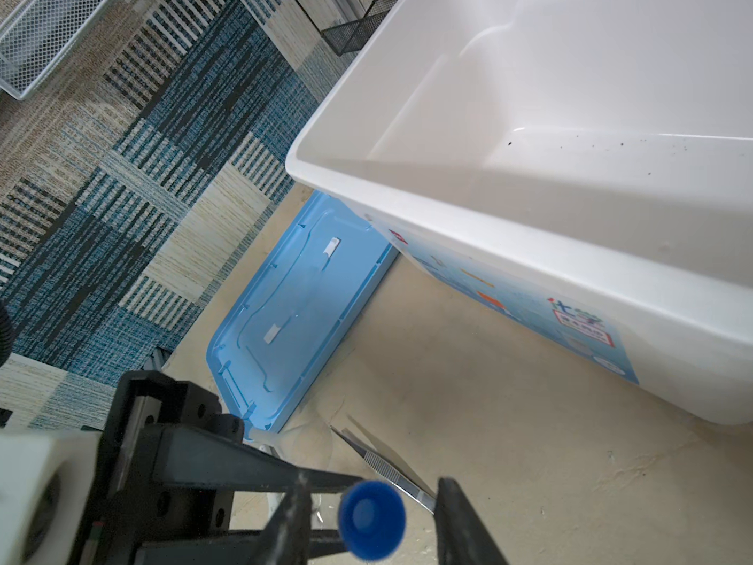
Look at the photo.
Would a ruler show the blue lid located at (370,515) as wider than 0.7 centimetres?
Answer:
Yes.
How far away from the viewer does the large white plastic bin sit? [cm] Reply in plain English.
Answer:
As far as I can tell, the large white plastic bin is 31.0 centimetres from the camera.
